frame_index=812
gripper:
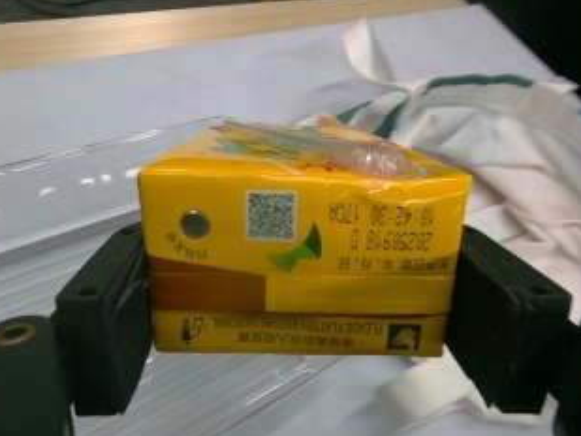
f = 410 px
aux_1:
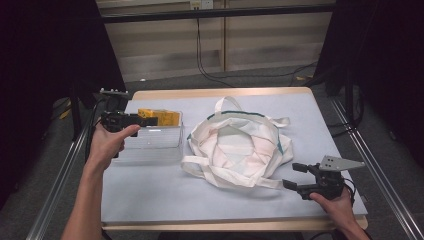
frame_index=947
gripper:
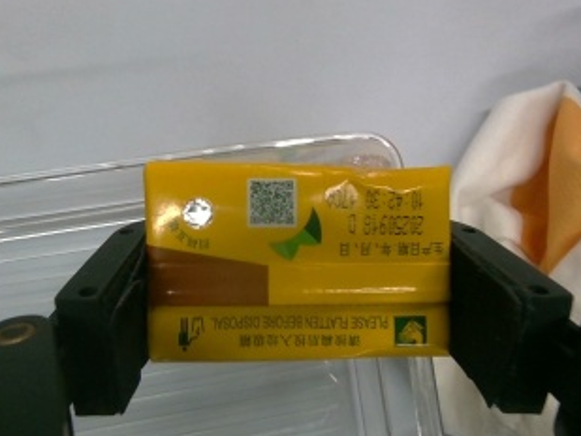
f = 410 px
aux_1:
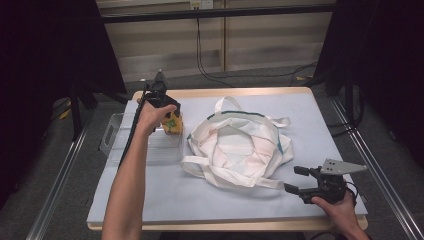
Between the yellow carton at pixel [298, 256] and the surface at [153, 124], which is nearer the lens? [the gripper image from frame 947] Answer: the yellow carton at pixel [298, 256]
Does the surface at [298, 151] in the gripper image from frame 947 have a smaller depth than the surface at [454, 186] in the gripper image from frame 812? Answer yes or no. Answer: no
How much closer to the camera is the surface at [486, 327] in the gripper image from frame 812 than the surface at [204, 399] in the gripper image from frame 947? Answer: 4.3 inches
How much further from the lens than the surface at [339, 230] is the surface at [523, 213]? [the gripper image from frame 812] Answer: about 12.1 inches
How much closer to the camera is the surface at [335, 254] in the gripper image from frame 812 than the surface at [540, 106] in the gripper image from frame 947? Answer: 4.8 inches
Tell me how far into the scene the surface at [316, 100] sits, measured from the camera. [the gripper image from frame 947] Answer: about 8.0 inches
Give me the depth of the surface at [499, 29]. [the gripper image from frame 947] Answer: about 8.8 inches
